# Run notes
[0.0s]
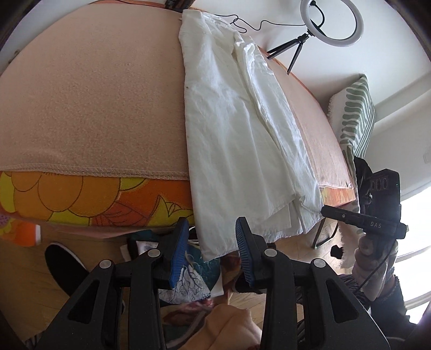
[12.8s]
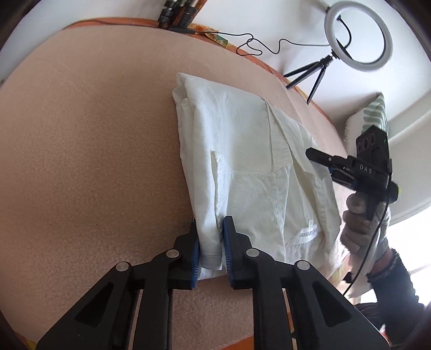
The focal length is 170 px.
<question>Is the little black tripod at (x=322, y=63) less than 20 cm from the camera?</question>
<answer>nope</answer>
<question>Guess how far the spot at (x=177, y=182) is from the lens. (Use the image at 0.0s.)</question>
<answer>around 14.2 cm</answer>
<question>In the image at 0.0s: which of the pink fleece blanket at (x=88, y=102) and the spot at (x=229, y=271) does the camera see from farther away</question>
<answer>the spot at (x=229, y=271)</answer>
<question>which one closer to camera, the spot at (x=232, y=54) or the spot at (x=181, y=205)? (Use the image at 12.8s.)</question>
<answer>the spot at (x=181, y=205)</answer>
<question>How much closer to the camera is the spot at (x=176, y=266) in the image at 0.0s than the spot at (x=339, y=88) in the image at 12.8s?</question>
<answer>43.0 cm</answer>
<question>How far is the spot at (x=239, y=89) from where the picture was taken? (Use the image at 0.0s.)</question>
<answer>around 22.5 cm</answer>
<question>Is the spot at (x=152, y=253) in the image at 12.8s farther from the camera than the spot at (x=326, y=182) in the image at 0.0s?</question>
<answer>nope</answer>
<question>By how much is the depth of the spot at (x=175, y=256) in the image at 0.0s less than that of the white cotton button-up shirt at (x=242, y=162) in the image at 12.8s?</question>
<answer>9.3 cm</answer>
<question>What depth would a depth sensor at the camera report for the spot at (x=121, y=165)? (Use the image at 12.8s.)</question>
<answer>around 14.2 cm</answer>
